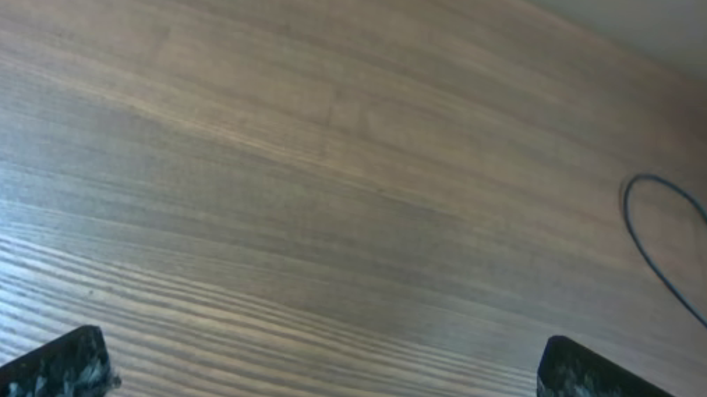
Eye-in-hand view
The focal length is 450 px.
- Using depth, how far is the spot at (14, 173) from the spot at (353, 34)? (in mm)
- They're about 341 mm apart.
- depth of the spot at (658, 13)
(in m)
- Somewhere near 0.673 m.
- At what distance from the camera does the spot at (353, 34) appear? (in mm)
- The camera is 487 mm from the spot at (353, 34).
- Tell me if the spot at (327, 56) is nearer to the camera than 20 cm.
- no
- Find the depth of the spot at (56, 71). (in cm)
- Maybe 34.1 cm.
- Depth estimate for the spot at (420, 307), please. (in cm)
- It's about 37.9 cm away.
